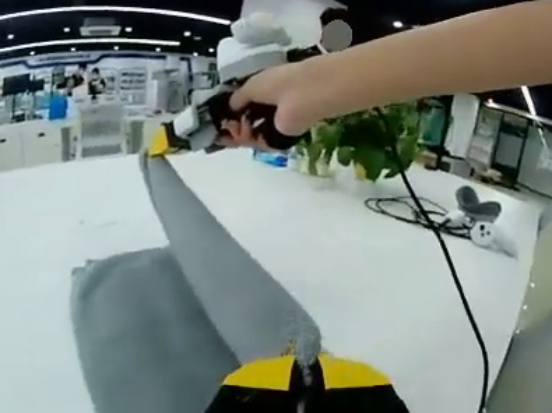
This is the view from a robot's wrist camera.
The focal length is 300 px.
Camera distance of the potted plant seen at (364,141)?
Somewhere near 77.8 cm.
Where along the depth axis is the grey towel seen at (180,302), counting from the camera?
Approximately 31.9 cm.
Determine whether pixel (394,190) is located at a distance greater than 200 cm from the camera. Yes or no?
No.
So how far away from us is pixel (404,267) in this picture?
45.6 cm from the camera.
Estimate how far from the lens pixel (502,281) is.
About 42.5 cm.
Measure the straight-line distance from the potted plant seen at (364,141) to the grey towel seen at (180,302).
About 64.7 cm.
